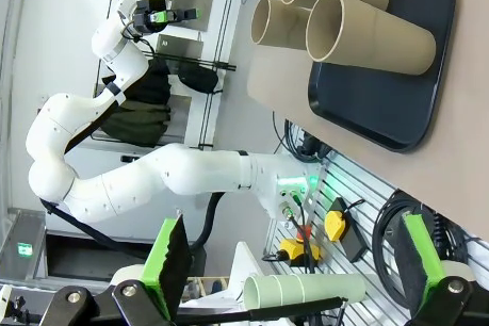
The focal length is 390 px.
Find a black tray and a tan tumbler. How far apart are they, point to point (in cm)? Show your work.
Black tray: pixel (382, 106), depth ≈ 57.6 cm
Tan tumbler: pixel (349, 33), depth ≈ 41.1 cm
Offset in the image plane ≈ 11.0 cm
Depth offset = 57.6 − 41.1 = 16.5 cm
Straight-line distance = √(offset in the image plane² + depth offset²) = √(11.0² + 16.5²) = 19.8 cm
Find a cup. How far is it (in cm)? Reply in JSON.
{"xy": [278, 25], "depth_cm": 62.4}
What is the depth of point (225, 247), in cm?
389.5
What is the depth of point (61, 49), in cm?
375.7
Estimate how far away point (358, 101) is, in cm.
63.7
